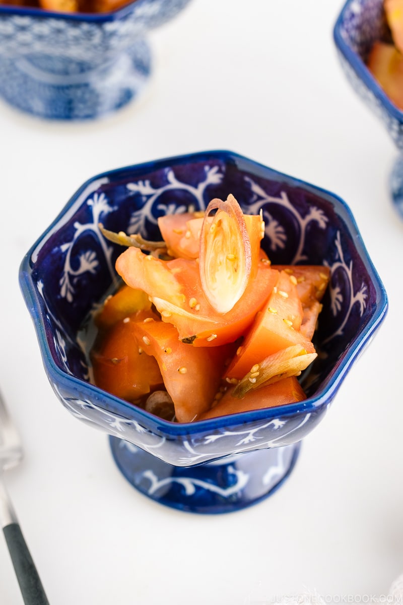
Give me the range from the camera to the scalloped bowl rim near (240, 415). It's about 11.5 inches away.
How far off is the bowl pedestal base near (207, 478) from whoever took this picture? The depth is 14.1 inches.
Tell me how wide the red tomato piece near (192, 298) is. Maybe 1.0 inches.
